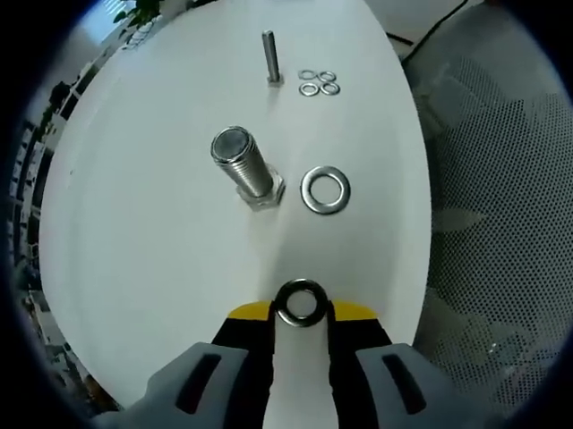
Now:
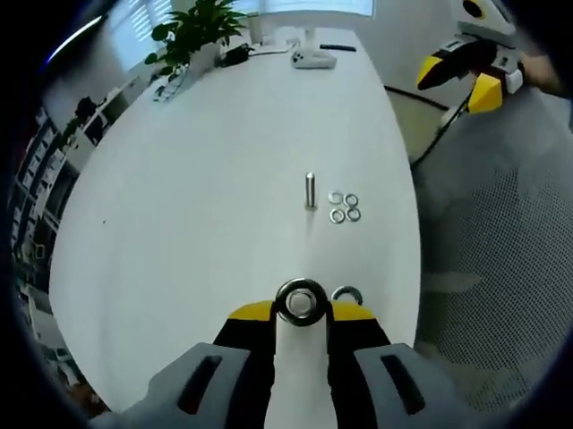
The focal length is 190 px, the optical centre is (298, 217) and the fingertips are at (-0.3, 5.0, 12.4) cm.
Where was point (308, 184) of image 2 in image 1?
[266, 44]
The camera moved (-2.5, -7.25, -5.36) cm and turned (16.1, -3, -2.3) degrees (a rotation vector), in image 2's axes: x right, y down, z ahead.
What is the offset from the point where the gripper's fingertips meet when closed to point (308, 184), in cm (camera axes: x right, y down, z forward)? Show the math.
Match in image 1: (266, 44)
Lens distortion: too large to triangulate
Estimated depth: about 19.3 cm
Right of the camera = (x - centre x) * depth / focal length = (308 - 298) * 19.3 / 190 = 1.0 cm
Down from the camera = (y - centre y) * depth / focal length = (184 - 217) * 19.3 / 190 = -3.4 cm
From the fingertips = (right, down, depth) - fingertips = (1.0, -3.4, 19.3) - (-0.3, 5.0, 12.4) = (1.3, -8.4, 6.9) cm
Between the fingers? no
